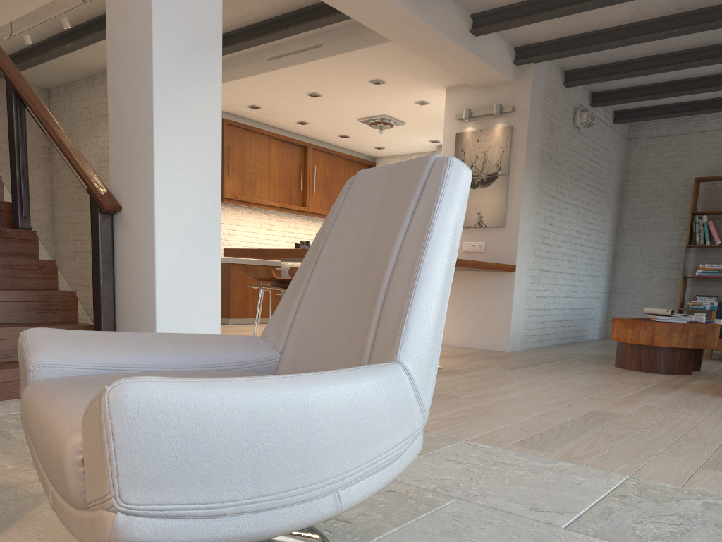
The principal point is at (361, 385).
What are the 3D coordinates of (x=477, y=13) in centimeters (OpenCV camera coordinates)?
(102, -325, 538)

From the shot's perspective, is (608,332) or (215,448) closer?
(215,448)

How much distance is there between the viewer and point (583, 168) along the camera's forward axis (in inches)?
298

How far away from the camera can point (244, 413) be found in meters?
0.95

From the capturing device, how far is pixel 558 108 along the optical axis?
22.1 ft

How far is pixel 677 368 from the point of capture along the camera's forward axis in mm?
5327

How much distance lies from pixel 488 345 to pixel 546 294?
3.54 ft

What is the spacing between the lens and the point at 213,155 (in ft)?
11.6

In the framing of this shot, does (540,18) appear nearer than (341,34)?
Yes

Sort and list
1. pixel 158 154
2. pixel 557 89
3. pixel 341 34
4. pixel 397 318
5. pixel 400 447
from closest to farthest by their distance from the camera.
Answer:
pixel 400 447 → pixel 397 318 → pixel 158 154 → pixel 341 34 → pixel 557 89

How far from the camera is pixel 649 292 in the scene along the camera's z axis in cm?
875

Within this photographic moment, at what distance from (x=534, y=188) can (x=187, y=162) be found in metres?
4.28

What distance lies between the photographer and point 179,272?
3.46 meters

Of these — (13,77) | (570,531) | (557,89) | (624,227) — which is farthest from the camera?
(624,227)

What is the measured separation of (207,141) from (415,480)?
2.42 m

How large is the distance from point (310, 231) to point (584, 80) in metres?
4.99

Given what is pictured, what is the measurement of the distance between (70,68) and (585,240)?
6.69 metres

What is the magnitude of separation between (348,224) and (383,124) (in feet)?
23.4

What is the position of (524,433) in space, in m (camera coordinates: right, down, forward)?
(0.78, 0.23, 2.94)

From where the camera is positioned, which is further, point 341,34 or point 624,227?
point 624,227

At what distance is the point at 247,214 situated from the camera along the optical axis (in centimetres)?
922

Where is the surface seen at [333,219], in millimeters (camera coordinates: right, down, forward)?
(-78, -478, 1764)

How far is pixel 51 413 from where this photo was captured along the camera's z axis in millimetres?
1183
